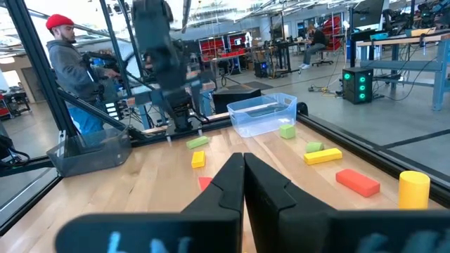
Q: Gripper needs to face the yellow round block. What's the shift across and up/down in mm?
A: 225 right, then 105 down
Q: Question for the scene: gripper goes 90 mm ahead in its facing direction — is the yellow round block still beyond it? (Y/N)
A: Y
